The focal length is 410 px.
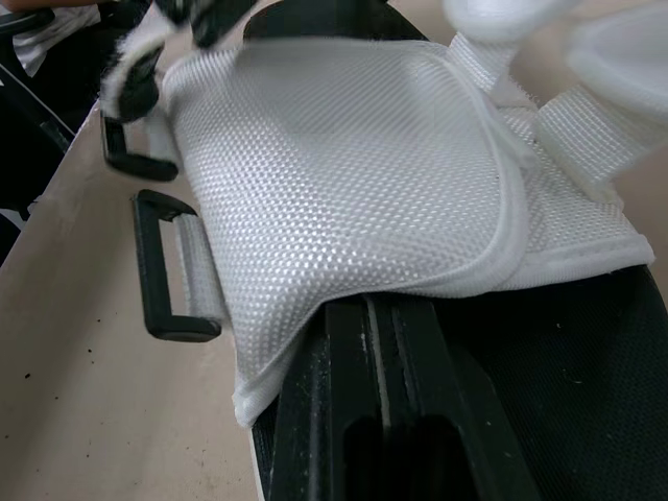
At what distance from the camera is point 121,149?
11.4 centimetres

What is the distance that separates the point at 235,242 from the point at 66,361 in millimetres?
90

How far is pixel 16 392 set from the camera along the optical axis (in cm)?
12.6

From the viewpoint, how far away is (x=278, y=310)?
7.1cm

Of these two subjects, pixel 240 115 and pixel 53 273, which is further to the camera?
pixel 53 273

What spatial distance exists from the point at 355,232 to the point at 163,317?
42 mm

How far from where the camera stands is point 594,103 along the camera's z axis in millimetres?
93

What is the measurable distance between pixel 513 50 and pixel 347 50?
46 mm

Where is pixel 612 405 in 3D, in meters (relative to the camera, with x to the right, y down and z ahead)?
(0.058, 0.032, 0.086)

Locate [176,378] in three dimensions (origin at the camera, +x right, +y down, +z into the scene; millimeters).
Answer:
(-46, 36, 118)

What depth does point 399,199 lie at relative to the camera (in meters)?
0.08

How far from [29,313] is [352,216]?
5.44 inches

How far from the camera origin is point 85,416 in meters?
0.12

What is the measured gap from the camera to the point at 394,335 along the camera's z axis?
6.3cm

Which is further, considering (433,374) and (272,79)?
(272,79)

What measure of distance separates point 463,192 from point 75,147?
0.22 m

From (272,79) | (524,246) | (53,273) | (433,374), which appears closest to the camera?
(433,374)

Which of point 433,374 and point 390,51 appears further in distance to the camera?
point 390,51

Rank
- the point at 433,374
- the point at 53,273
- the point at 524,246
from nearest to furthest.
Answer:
1. the point at 433,374
2. the point at 524,246
3. the point at 53,273

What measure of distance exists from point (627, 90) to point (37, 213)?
22.8cm

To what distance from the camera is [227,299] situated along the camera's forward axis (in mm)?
83

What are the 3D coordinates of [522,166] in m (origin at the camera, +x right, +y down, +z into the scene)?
(0.045, -0.021, 0.098)

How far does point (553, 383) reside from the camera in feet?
0.29
